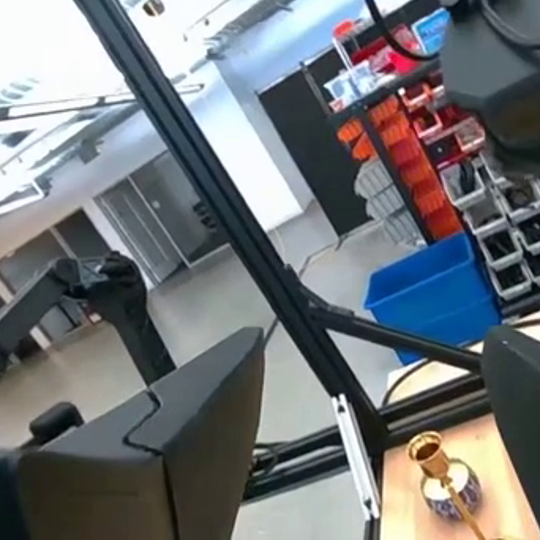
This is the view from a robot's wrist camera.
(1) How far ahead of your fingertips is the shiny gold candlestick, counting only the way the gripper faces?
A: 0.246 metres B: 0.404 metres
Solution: A
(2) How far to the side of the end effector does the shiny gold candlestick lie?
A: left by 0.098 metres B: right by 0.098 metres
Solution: B
